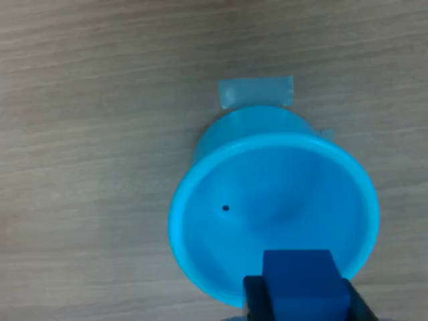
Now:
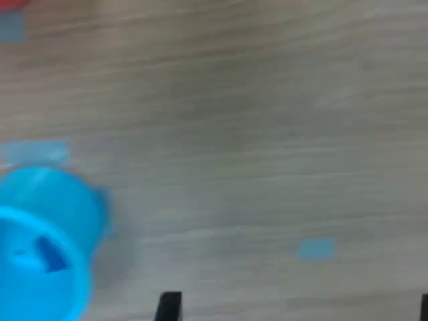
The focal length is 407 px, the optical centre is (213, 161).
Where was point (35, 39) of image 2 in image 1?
out of view
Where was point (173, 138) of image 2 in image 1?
[419, 68]
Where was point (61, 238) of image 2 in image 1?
[354, 174]
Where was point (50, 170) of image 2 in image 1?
[275, 110]
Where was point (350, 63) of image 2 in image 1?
out of view
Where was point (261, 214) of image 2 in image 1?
out of view
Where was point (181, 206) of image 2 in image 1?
[410, 154]
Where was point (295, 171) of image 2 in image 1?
out of view
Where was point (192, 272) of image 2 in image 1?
[406, 234]
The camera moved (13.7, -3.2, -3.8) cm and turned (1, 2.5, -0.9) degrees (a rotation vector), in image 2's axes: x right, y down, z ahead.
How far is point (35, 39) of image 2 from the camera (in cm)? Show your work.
Match in image 1: out of view, so can't triangulate
Depth by eye ≈ 25.3 cm
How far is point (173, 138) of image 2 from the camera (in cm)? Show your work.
Match in image 1: (419, 68)
Lens distortion: small
With the camera's turn undone = (419, 68) rotated by (-1, -2.5, 0.9) degrees = (398, 80)
Parallax in x = 398 − 173 = 225 px
Pixels from centre = 398 − 213 = 185 px
Depth = (focal length × move right − pixels from centre × move ahead) ÷ parallax = (407 × 13.7 − 185 × (-3.8)) ÷ 225 = (5575.9 − (-703)) ÷ 225 = 6278.9 ÷ 225 = 27.9 cm
